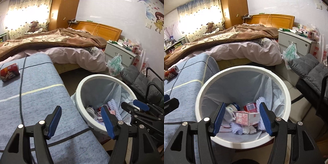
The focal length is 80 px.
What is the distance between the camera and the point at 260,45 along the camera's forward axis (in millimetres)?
719

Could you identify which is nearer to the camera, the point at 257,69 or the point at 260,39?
the point at 257,69

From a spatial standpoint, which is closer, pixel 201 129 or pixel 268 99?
pixel 201 129

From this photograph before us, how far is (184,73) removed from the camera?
27.5 cm

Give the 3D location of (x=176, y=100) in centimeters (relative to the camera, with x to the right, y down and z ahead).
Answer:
(-11.7, 2.9, 8.8)

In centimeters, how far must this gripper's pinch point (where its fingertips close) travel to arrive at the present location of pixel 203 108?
11.8

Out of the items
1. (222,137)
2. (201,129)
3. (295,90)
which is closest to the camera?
(201,129)

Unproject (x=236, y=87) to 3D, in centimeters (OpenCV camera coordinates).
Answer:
(-3.5, 2.0, 28.3)

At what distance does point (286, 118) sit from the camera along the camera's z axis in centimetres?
12.6

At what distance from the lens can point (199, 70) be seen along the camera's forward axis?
0.928 feet

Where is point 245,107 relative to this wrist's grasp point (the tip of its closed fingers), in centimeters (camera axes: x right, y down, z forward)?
(0.3, 4.8, 13.7)

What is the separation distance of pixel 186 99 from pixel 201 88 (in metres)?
0.061

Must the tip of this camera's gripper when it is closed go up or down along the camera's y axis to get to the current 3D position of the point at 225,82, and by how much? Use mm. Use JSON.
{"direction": "up", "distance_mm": 38}

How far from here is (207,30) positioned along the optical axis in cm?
190.3

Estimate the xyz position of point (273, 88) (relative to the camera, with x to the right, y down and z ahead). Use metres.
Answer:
(0.085, 0.019, 0.225)

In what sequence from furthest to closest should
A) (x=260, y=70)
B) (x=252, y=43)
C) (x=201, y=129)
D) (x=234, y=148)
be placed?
(x=252, y=43)
(x=260, y=70)
(x=234, y=148)
(x=201, y=129)

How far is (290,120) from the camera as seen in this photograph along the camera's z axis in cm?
55.5

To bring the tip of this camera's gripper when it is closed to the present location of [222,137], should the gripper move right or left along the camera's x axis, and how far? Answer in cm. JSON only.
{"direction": "left", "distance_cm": 4.1}

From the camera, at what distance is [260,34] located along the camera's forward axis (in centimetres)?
72.8

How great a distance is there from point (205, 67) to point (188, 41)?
2590mm

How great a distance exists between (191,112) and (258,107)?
201 mm

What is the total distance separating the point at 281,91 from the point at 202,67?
12.93 inches

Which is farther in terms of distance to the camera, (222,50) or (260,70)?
(222,50)

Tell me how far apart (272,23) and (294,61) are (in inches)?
44.15

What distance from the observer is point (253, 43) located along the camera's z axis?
67.0 centimetres

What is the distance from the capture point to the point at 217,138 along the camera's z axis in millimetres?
106

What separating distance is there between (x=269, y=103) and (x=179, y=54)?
0.825 m
